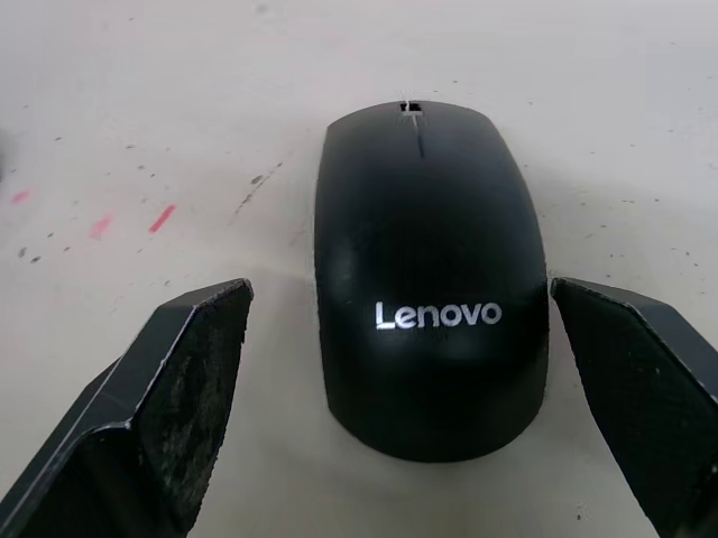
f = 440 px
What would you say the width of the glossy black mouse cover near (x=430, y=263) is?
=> The glossy black mouse cover near (x=430, y=263) is approximately 5.3 centimetres in width.
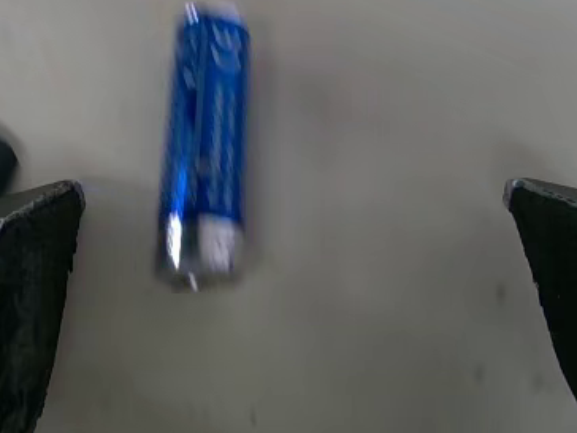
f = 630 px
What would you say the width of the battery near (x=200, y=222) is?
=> The battery near (x=200, y=222) is approximately 1.3 centimetres in width.
